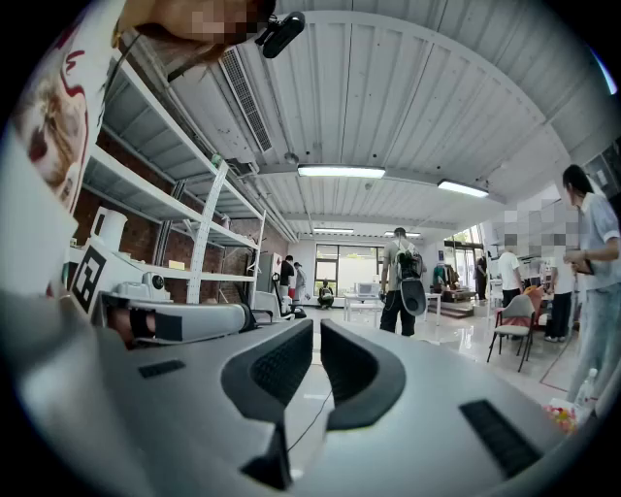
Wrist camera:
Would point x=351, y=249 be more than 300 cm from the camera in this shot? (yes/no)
yes

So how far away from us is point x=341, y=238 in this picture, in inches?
217.2 in

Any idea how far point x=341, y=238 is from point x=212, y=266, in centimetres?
444.0 cm

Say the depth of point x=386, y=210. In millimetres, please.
3638 mm

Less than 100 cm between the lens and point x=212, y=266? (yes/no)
no

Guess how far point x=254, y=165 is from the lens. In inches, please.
82.2 in

